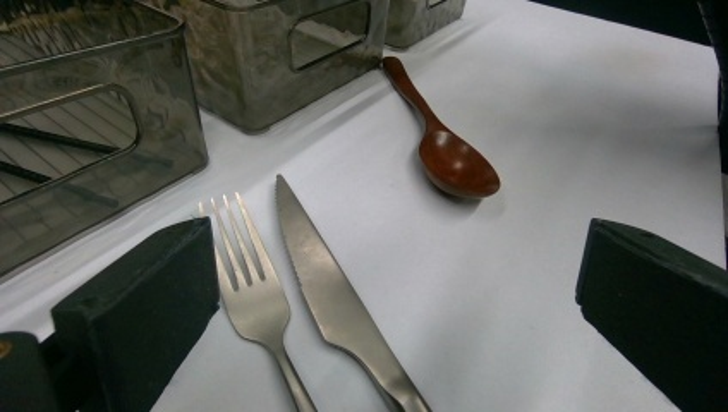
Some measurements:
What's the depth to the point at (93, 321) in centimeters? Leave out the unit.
5.2
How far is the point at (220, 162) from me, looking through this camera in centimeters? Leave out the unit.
21.8
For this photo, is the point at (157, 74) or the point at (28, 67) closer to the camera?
point at (28, 67)
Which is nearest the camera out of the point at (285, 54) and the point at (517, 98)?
point at (285, 54)
